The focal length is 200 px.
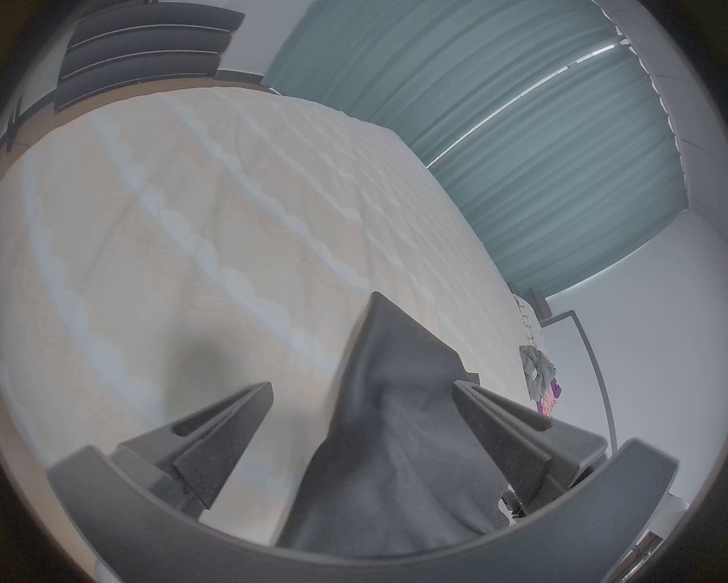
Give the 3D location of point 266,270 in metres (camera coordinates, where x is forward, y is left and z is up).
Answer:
(0.118, 0.062, 0.014)

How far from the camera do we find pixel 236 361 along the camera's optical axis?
0.09 metres

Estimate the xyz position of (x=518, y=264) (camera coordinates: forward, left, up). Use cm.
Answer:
(149.0, -141.0, 24.9)

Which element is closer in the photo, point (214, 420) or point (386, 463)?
point (214, 420)

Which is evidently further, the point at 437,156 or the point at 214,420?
the point at 437,156

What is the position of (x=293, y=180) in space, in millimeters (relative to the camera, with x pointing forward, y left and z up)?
(172, 69, 109)

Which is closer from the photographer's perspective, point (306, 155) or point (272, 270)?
point (272, 270)

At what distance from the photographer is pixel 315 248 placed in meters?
0.15

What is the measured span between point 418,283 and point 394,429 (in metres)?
0.18

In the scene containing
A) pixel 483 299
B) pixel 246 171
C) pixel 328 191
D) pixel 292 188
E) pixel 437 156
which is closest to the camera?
pixel 246 171

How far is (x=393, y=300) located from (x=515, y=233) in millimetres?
1735

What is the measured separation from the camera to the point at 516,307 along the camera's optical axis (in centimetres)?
116.7

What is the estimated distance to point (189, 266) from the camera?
8.5 cm

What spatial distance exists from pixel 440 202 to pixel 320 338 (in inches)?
30.11

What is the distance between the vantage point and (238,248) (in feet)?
0.36

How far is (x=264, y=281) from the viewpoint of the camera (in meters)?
0.11

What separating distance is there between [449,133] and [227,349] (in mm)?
1621

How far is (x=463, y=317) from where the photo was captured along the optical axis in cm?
32.7

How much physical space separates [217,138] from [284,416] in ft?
0.74

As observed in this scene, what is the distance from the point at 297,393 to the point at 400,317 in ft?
0.34

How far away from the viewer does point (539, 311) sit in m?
1.48

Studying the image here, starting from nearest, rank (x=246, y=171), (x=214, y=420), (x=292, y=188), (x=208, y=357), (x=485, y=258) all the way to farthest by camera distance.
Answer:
(x=214, y=420), (x=208, y=357), (x=246, y=171), (x=292, y=188), (x=485, y=258)

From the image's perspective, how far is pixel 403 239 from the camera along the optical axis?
28.2cm
